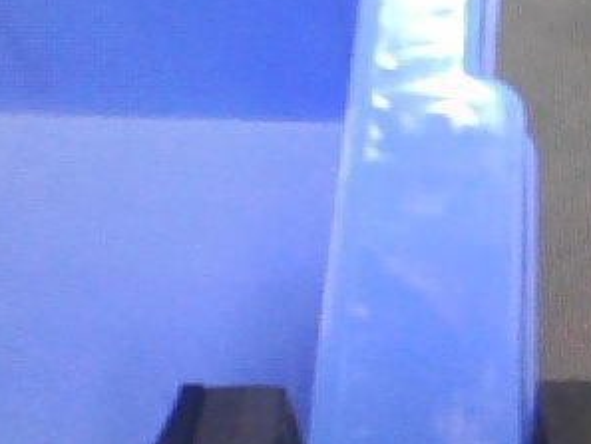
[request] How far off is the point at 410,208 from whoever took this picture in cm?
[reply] Somewhere near 11.3 cm.
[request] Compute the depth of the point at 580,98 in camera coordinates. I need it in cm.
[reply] Close to 48.9 cm.
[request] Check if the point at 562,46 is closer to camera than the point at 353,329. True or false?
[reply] false
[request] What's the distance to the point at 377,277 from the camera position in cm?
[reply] It's 10.9 cm away.
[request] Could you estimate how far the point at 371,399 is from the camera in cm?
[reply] It's roughly 10.3 cm from the lens.
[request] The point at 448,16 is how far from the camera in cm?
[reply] Its depth is about 12.4 cm.
